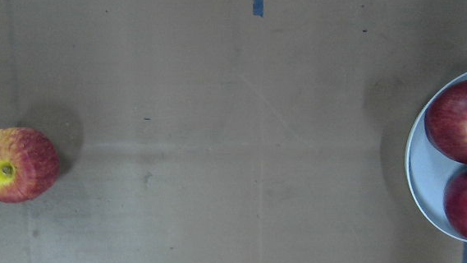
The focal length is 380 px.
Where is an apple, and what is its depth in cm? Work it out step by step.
Position in the image: (17, 159)
Opposite edges: (17, 127), (17, 201)
Span in the image = 201 - 127 = 74 px
True span ≈ 6.8 cm
Distance from the camera = focal length × true span / span in the image = 380 × 6.8 / 74 = 34.9 cm
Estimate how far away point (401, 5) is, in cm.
37.9
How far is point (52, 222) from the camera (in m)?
0.41
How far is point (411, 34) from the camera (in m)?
0.38
